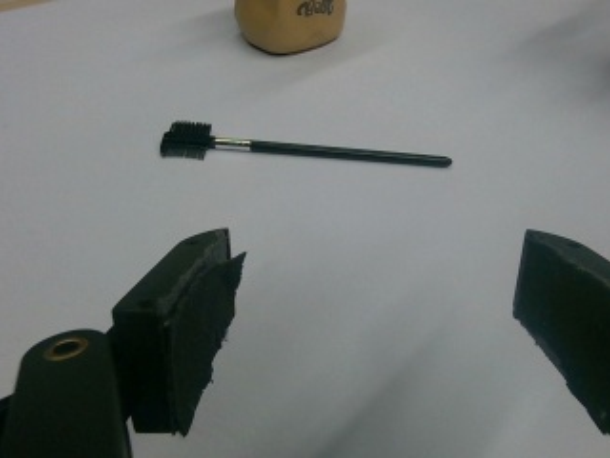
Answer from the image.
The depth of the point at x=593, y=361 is 7.2 centimeters.
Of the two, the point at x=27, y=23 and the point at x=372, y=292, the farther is the point at x=27, y=23.
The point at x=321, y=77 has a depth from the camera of 29.4 centimeters.
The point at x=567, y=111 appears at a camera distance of 27.6 centimeters.
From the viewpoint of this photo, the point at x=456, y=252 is 19.5 centimeters away.
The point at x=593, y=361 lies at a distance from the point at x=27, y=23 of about 42.2 centimeters.
